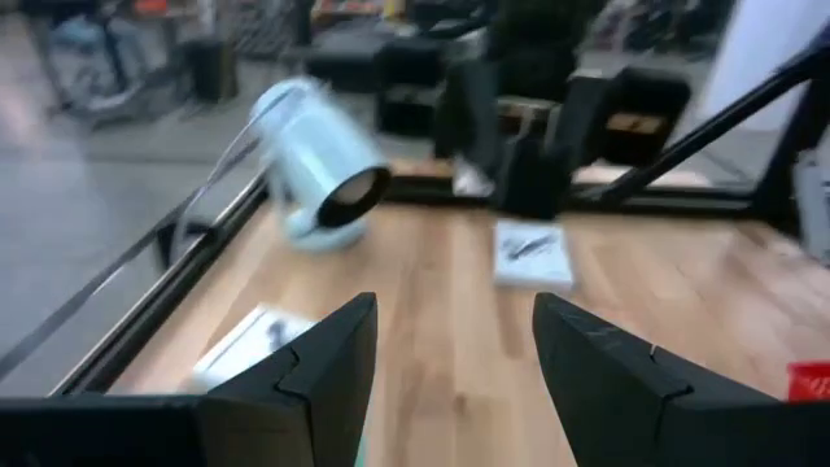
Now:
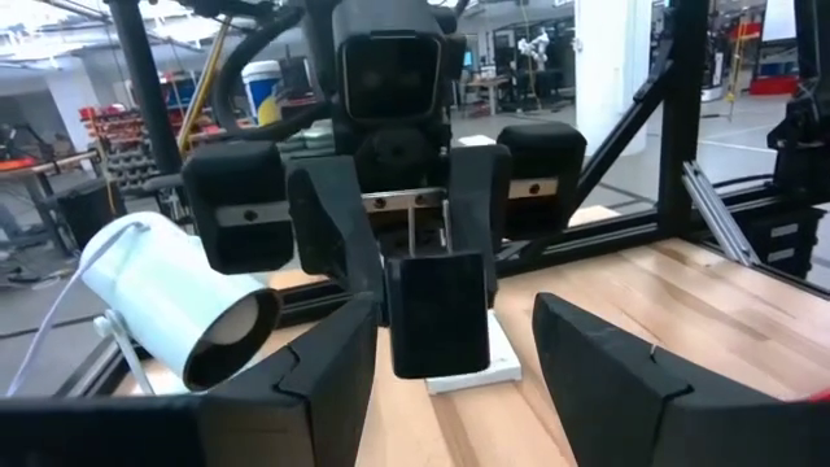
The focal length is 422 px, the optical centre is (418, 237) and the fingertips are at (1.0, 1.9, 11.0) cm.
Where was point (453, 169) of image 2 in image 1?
[571, 92]
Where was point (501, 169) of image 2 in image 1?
[608, 101]
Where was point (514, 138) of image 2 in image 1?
[630, 77]
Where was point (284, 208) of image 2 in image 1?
[434, 96]
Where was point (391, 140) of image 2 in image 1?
[531, 58]
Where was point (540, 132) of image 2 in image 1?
[656, 77]
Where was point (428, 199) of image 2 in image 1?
[543, 113]
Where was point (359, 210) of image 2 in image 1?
[491, 109]
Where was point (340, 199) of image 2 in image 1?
[480, 96]
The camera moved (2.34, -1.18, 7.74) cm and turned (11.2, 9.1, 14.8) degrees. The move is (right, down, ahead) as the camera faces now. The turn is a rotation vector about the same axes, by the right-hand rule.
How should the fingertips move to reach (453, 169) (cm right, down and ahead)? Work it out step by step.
In image 1: (571, 92)
Lens distortion: too large to triangulate
Depth ≈ 18.9 cm
Right of the camera = (x − centre x) × depth / focal length = (453 − 418) × 18.9 / 422 = 1.6 cm
Down from the camera = (y − centre y) × depth / focal length = (169 − 237) × 18.9 / 422 = -3.0 cm
From the fingertips = (right, down, depth) − fingertips = (1.6, -3.0, 18.9) − (1.0, 1.9, 11.0) = (0.6, -4.9, 7.9) cm
Between the fingers? no
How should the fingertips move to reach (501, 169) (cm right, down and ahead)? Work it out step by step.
In image 1: (608, 101)
Lens distortion: too large to triangulate
Depth ≈ 19.0 cm
Right of the camera = (x − centre x) × depth / focal length = (501 − 418) × 19.0 / 422 = 3.7 cm
Down from the camera = (y − centre y) × depth / focal length = (169 − 237) × 19.0 / 422 = -3.1 cm
From the fingertips = (right, down, depth) − fingertips = (3.7, -3.1, 19.0) − (1.0, 1.9, 11.0) = (2.7, -5.0, 8.0) cm
Between the fingers? no
